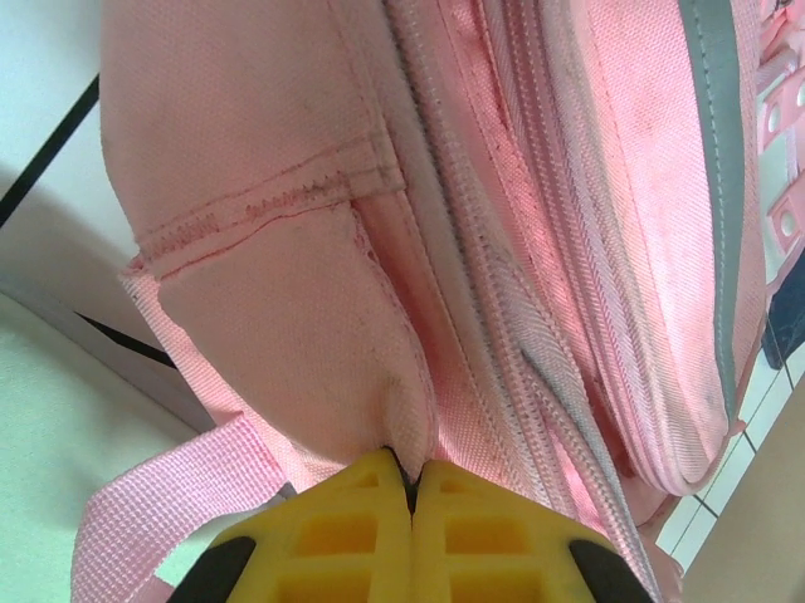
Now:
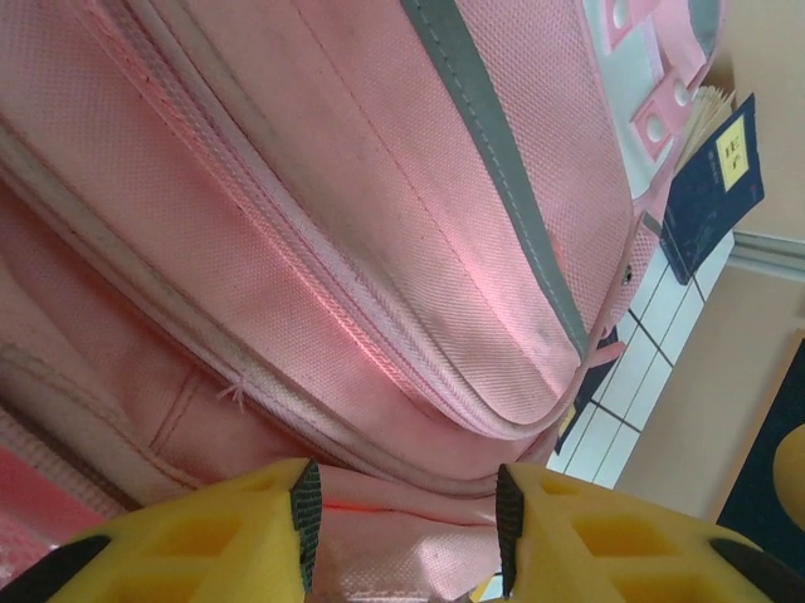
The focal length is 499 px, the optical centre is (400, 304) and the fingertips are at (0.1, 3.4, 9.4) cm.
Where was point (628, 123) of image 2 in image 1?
[766, 216]
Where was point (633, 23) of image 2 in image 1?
[781, 128]
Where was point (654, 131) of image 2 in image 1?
[787, 226]
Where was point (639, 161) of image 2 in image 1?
[772, 251]
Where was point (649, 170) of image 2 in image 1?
[778, 260]
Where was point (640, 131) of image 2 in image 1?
[776, 224]
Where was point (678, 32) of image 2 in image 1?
out of view
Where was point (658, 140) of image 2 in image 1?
[789, 234]
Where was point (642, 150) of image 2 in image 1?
[775, 241]
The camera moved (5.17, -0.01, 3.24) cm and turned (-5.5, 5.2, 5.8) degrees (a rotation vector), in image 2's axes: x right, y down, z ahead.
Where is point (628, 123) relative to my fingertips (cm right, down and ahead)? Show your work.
Same point in image 1: (766, 216)
Lens distortion: small
Without the rotation = (766, 216) rotated by (5.5, -5.2, -5.8) degrees = (696, 139)
Shift in x = 696 - 628 = 68 px
Pixels from centre = 696 - 400 = 296 px
Depth = (focal length × move right - pixels from centre × move ahead) / shift = (499 × 5.17 - 296 × 3.24) / 68 = (2579.83 - 959.04) / 68 = 1620.79 / 68 = 23.8 cm
Right of the camera = (x - centre x) × depth / focal length = (628 - 400) × 23.8 / 499 = 10.9 cm
Down from the camera = (y - centre y) × depth / focal length = (123 - 304) × 23.8 / 499 = -8.6 cm
From the fingertips = (right, down, depth) - fingertips = (10.9, -8.6, 23.8) - (0.1, 3.4, 9.4) = (10.8, -12.0, 14.4) cm
Between the fingers? no
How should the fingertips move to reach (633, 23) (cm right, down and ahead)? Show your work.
Same point in image 1: (781, 128)
Lens distortion: small
Without the rotation = (781, 128) rotated by (5.5, -5.2, -5.8) degrees = (707, 50)
Shift in x = 707 - 633 = 74 px
Pixels from centre = 707 - 400 = 307 px
Depth = (focal length × move right - pixels from centre × move ahead) / shift = (499 × 5.17 - 307 × 3.24) / 74 = (2579.83 - 994.68) / 74 = 1585.15 / 74 = 21.4 cm
Right of the camera ≈ 10.1 cm
Down from the camera ≈ -12.2 cm
From the fingertips = (right, down, depth) - fingertips = (10.1, -12.2, 21.4) - (0.1, 3.4, 9.4) = (10.0, -15.6, 12.0) cm
Between the fingers? no
